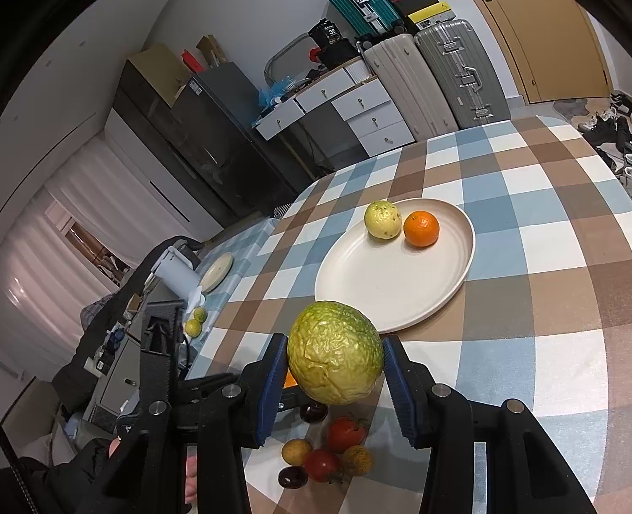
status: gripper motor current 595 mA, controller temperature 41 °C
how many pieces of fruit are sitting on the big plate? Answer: two
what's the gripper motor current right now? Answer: 595 mA
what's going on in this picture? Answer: a black gripper is holding a wrinkled green-yellow fruit over a checked tablecloth, with a plate and more produce on the table and luggage in the background.
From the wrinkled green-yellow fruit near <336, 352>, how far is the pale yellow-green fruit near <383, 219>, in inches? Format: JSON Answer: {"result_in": 9.9}
